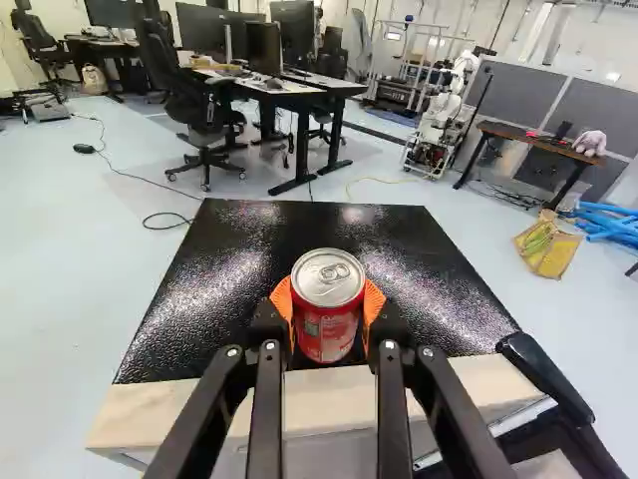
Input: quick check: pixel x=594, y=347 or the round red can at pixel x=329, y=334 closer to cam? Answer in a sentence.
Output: The round red can at pixel x=329, y=334 sits closer.
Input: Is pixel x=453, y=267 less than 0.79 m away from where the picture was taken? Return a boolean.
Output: true
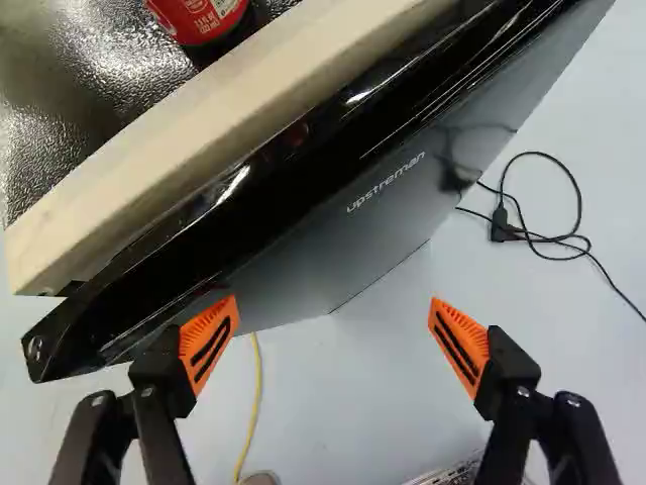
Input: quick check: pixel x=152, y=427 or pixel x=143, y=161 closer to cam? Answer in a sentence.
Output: Pixel x=152, y=427 sits closer.
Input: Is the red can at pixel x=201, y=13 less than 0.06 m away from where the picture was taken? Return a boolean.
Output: false
